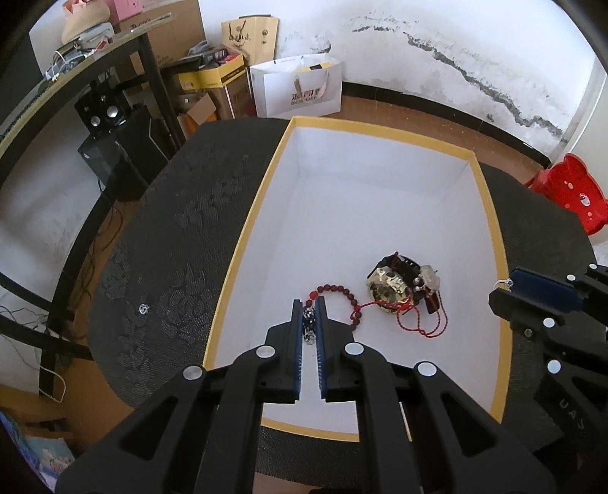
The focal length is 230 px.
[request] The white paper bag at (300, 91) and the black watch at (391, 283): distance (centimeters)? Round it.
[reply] About 108 centimeters.
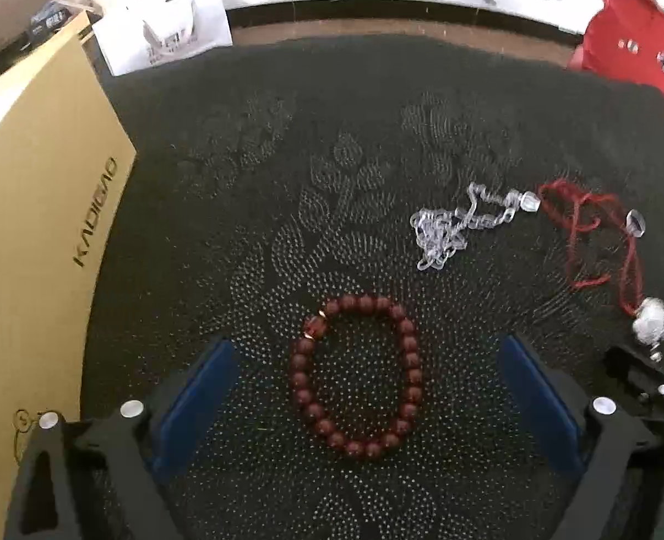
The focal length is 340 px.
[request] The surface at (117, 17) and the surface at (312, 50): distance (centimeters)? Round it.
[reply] About 106 centimeters.
